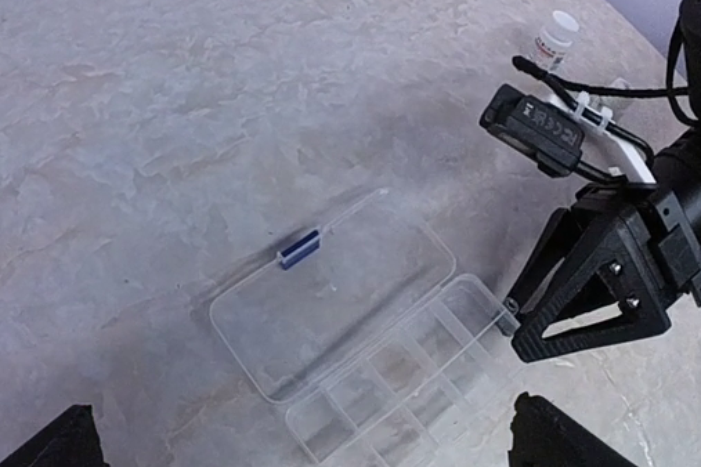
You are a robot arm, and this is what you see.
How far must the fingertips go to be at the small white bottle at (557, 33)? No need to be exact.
17 in

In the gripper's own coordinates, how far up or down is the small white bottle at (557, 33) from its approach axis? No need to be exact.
2 in up

